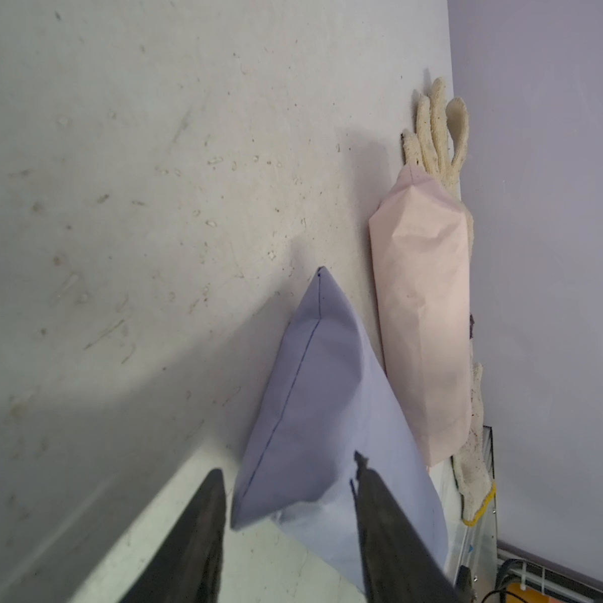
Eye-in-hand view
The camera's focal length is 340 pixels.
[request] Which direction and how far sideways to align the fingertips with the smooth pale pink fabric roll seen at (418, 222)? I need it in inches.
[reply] Right by 2.2 in.
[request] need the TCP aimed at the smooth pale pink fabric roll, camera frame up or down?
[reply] Up.
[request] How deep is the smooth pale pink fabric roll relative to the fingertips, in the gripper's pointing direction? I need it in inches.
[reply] 3.8 in.
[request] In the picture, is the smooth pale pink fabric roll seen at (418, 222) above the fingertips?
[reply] Yes.
